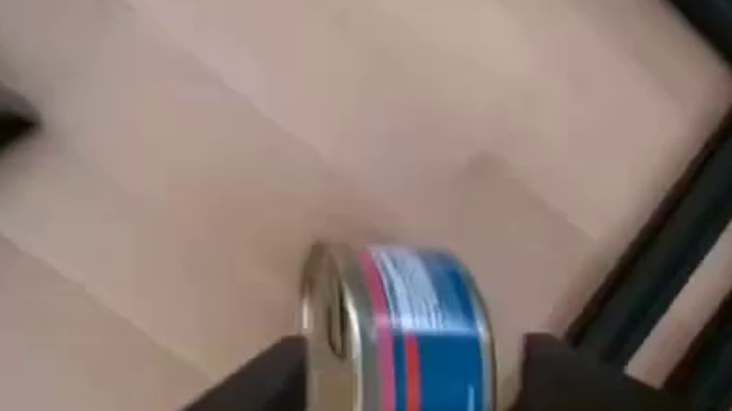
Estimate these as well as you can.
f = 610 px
lateral and vertical end effector move to the blue-labelled can at pixel (397,391) (centimeters; count right and up as positive): +0, -4
the blue-labelled can at pixel (397,391) forward offset from the jaw tips along the gripper's axis (centimeters): 5
